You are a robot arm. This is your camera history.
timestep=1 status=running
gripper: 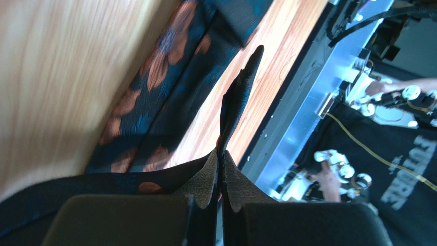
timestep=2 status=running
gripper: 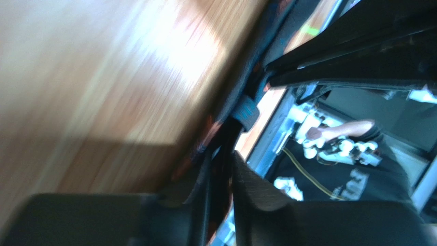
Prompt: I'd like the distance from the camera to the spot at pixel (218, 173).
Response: ~128 millimetres

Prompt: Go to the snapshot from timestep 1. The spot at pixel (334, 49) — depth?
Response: ~387 millimetres

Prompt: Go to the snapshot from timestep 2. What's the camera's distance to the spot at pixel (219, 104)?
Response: ~120 millimetres

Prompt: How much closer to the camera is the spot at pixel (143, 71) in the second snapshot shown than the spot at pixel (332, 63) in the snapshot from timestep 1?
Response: 369 millimetres

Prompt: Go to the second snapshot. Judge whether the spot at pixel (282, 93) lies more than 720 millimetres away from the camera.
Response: No

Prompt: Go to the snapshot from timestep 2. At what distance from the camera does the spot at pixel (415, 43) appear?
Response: ~75 millimetres

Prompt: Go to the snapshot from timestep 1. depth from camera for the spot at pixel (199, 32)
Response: ~118 millimetres

